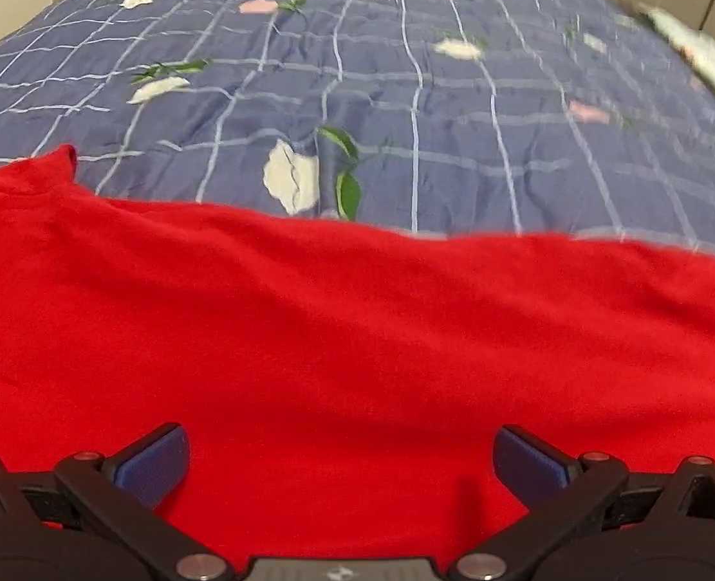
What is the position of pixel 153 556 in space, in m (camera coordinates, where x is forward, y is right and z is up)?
(0.059, -0.030, -0.039)

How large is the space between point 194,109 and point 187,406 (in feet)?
0.71

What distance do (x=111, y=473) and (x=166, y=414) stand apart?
0.222ft

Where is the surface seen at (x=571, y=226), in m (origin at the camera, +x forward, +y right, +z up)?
(0.260, 0.126, 0.038)

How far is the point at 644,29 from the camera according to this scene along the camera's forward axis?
0.62 meters

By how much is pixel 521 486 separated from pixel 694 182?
1.124 feet

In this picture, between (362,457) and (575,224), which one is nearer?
(362,457)

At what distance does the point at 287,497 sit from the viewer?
143 mm

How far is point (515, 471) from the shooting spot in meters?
0.12

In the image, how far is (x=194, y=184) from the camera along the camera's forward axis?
0.781ft

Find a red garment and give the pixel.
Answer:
[312, 328]

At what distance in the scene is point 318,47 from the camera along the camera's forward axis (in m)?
0.38

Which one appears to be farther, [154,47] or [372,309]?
[154,47]

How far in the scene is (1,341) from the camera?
157mm

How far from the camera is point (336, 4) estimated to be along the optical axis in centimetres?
46.4

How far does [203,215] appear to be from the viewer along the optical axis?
0.660ft

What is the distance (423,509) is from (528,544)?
0.09 m

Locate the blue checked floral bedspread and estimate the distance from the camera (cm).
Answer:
(401, 78), 36.1 cm

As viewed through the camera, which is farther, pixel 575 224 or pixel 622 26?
pixel 622 26
